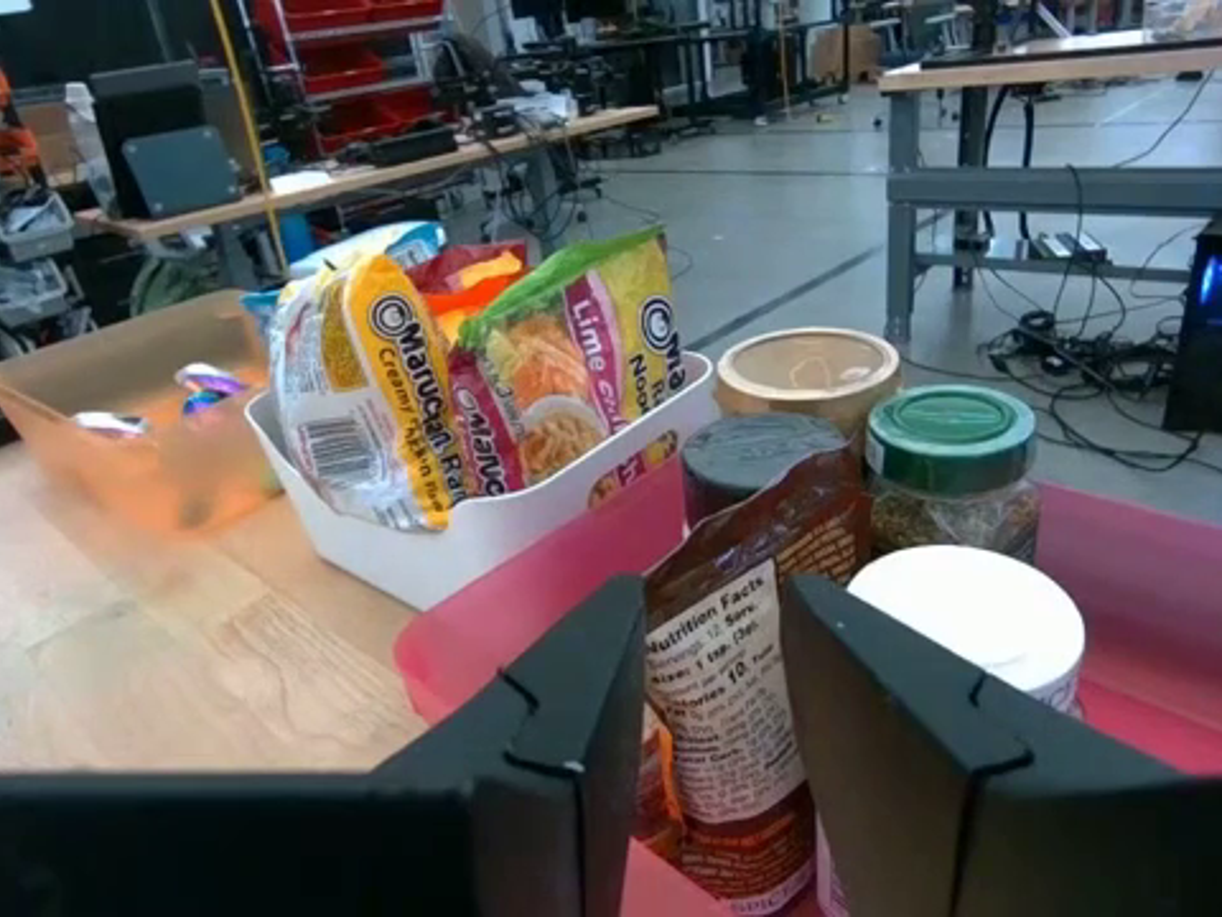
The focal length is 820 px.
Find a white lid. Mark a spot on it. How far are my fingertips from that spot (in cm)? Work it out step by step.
Where the fingertips would meet: pixel (709, 605), depth ≈ 10.9 cm
White lid: pixel (973, 599), depth ≈ 15.5 cm
Ahead = object depth - fingertip depth = 15.5 - 10.9 = 4.6 cm
Right of the fingertips ≈ 5.4 cm
Down from the fingertips ≈ 0.7 cm
Distance = √(ahead² + right² + down²) = √(4.6² + 5.4² + 0.7²) = 7.1 cm
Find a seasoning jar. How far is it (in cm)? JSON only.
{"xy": [950, 431], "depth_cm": 22.4}
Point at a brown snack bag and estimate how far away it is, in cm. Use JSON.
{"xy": [798, 531], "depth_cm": 18.7}
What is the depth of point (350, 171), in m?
2.454
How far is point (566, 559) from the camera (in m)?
0.280
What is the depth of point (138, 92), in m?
2.015
